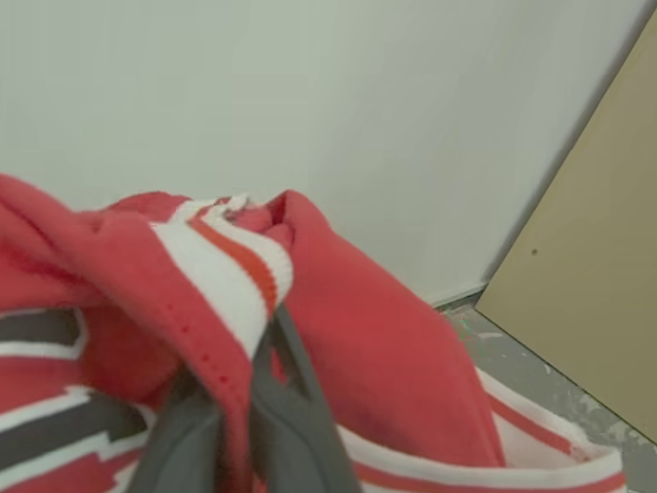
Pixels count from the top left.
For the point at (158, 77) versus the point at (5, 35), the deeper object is the point at (158, 77).
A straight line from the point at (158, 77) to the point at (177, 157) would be 3.7 inches long.
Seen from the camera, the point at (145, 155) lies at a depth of 22.6 inches.
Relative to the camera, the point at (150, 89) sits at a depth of 21.1 inches.
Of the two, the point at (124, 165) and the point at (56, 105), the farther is the point at (124, 165).
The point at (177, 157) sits 23.6 inches from the camera.
